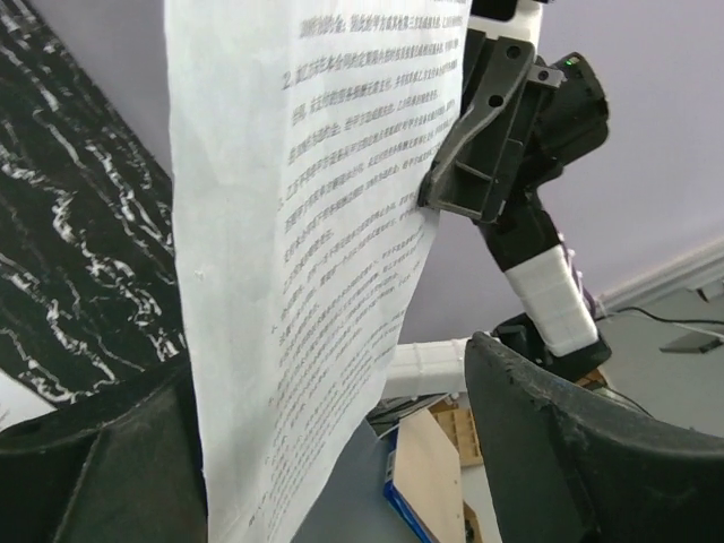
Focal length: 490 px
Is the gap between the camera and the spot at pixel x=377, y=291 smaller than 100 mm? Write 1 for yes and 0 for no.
0

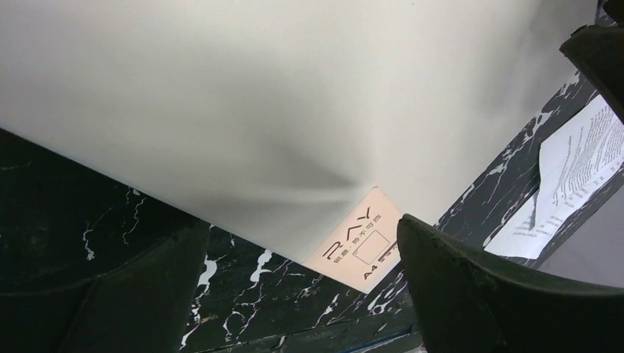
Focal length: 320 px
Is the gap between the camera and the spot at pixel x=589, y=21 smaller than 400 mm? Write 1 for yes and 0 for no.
1

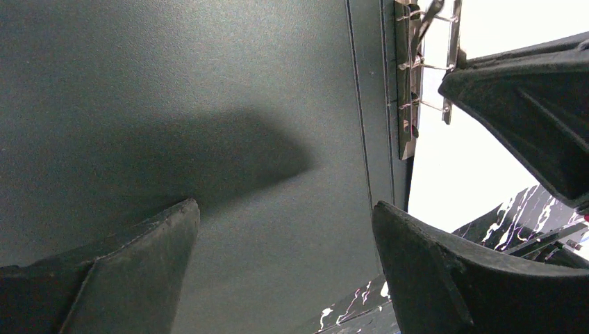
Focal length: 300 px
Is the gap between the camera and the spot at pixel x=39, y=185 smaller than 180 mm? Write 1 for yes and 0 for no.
1

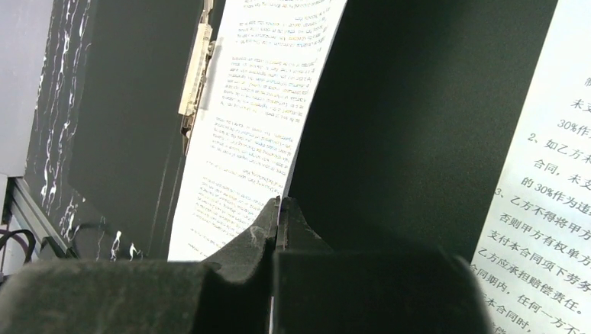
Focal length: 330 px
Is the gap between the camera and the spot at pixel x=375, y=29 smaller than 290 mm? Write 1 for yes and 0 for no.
1

